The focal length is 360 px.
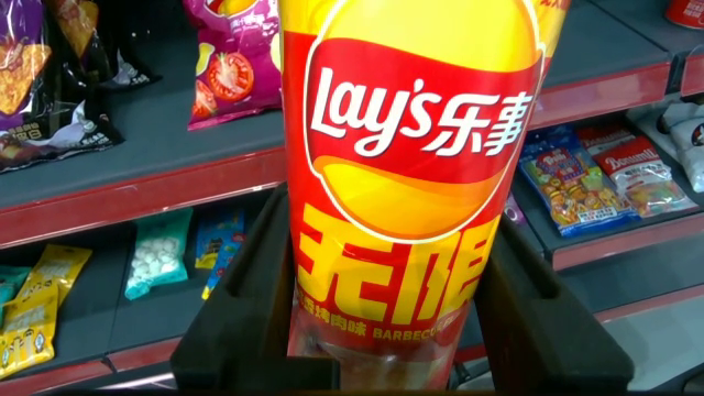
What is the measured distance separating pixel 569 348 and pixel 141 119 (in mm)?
471

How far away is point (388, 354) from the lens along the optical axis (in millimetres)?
107

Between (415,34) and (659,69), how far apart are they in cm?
44.2

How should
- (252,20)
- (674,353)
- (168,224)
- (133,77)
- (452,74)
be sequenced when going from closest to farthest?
(452,74) < (252,20) < (133,77) < (168,224) < (674,353)

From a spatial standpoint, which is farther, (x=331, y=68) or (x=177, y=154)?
(x=177, y=154)

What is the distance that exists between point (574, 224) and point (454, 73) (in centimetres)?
77.7

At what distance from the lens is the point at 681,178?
787 millimetres

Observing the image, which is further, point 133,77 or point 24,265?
point 24,265

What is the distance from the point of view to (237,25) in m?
0.347

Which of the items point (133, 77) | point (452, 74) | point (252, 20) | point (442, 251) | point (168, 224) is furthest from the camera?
point (168, 224)

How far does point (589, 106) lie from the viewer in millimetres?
379

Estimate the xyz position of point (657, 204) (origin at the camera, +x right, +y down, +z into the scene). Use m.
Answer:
(0.629, 0.002, 0.743)

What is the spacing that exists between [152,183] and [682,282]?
1.397 meters

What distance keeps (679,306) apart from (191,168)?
1485 millimetres

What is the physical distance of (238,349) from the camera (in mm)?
77

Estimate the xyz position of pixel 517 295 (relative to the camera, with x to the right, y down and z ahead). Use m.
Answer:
(0.042, 0.024, 0.091)

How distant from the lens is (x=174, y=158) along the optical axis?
0.357 metres

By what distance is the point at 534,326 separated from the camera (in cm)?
8.3

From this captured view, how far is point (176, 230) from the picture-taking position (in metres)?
0.766

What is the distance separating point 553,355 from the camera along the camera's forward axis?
7.6cm

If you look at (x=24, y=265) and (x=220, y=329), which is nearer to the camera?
(x=220, y=329)

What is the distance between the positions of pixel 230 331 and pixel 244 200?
78.6cm

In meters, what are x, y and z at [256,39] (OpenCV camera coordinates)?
(-0.096, -0.160, 0.345)
